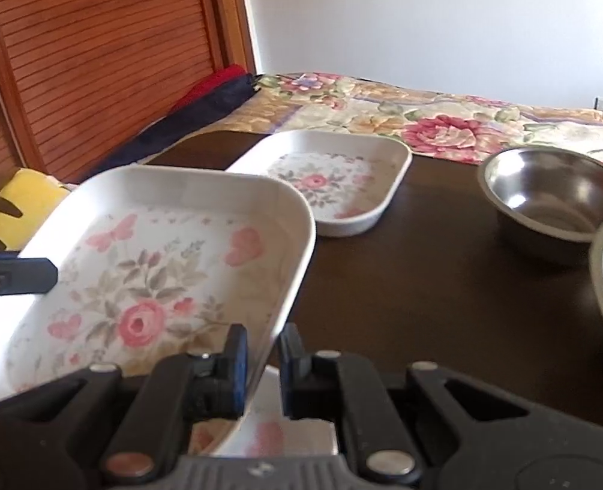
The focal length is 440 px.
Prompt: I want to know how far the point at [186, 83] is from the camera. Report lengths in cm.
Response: Estimated at 102.4 centimetres.

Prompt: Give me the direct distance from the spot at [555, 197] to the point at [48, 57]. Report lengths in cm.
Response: Around 82.7 centimetres, point to point.

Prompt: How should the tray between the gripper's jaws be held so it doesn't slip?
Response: Grip its rim firmly and keep it steady.

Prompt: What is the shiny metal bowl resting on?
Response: The shiny metal bowl is on a dark brown tabletop.

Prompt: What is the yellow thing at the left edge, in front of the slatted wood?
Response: Something soft-looking, yellow with a dark marking

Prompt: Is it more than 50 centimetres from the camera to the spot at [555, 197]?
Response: No.

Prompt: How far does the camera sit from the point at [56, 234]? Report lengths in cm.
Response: Its depth is about 16.7 centimetres.

